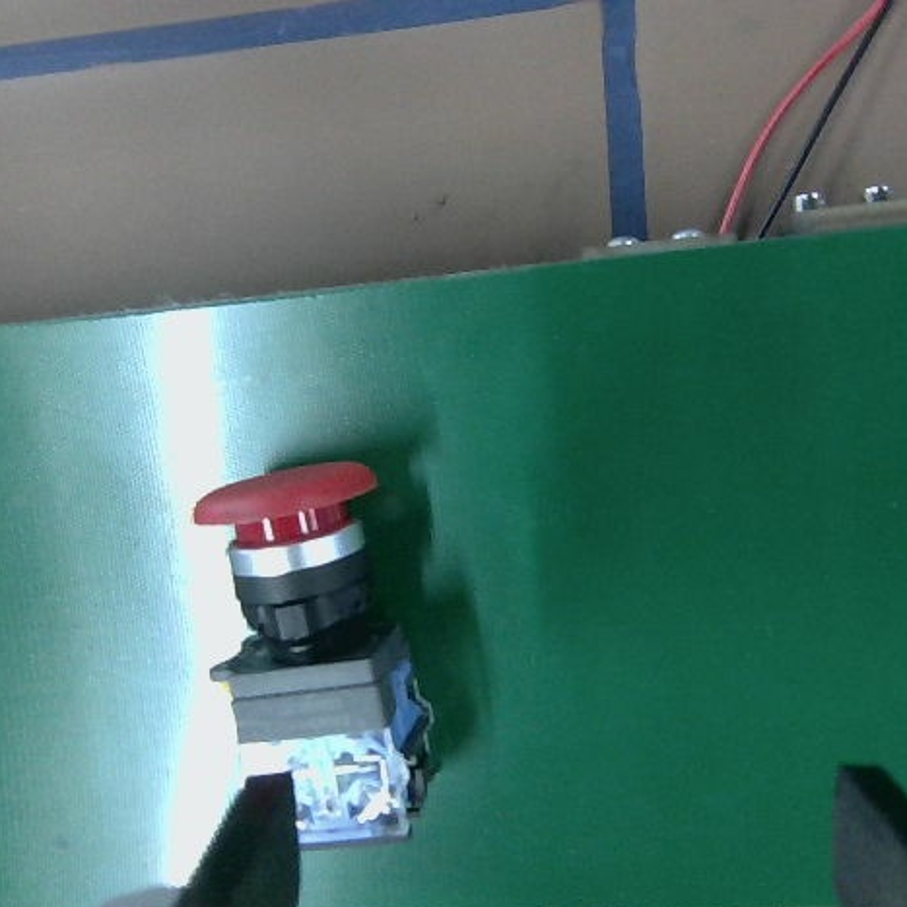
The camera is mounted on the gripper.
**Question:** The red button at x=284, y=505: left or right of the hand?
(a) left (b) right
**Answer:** (a) left

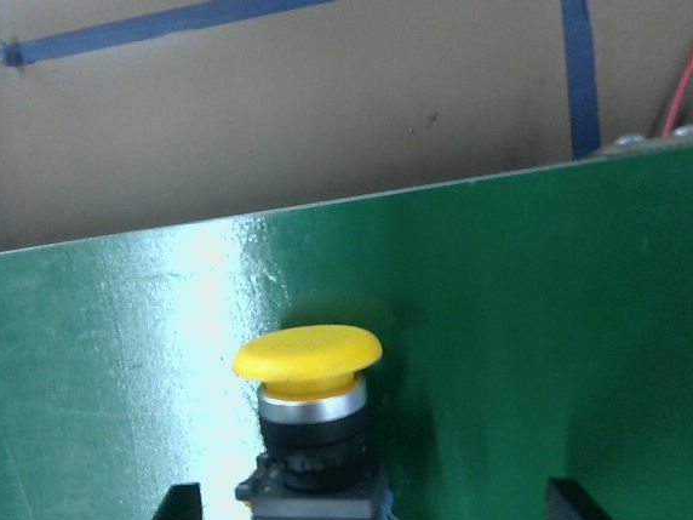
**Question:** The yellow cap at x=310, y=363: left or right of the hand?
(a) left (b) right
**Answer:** (a) left

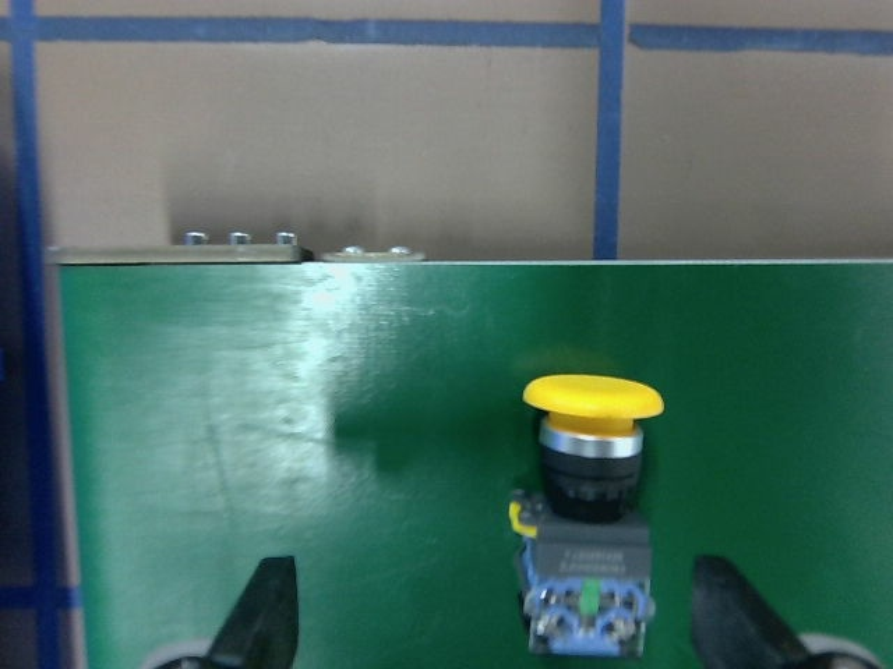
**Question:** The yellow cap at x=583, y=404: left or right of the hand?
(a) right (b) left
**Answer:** (a) right

